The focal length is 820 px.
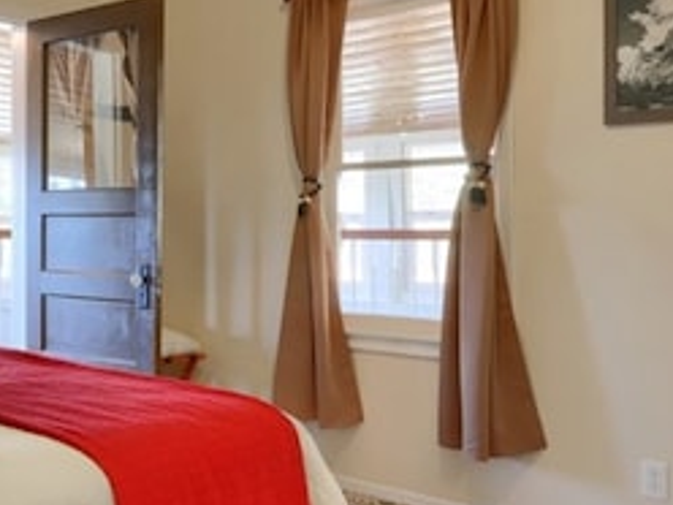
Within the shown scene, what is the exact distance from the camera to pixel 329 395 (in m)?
3.79

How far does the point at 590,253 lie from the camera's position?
3.40 m

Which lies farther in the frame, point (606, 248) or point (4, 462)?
point (606, 248)

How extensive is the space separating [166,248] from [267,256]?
26.5 inches

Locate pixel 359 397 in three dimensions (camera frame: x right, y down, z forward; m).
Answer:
(0.07, 0.65, 3.86)

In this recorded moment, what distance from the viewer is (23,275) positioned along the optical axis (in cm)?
405

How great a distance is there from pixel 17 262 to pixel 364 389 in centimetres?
187

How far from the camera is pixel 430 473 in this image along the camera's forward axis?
12.2 ft

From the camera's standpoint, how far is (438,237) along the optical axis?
368cm

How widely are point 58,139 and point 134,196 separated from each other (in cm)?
66

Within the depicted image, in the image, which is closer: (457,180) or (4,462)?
(4,462)

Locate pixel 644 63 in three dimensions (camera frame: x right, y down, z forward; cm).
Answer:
(104, -67, 327)

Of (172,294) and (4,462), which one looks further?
(172,294)

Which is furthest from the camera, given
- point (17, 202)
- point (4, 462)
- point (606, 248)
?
point (17, 202)

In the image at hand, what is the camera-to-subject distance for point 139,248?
3.51m

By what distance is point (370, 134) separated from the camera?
3.86 metres

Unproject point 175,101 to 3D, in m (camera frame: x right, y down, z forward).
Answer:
(-0.89, -0.83, 4.44)

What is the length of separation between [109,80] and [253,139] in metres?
0.79

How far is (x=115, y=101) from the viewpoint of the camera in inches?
148

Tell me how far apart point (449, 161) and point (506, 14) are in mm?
612

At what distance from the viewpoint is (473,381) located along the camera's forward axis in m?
3.40

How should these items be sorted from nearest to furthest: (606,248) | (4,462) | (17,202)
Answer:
1. (4,462)
2. (606,248)
3. (17,202)

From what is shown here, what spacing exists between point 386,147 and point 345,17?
63 cm
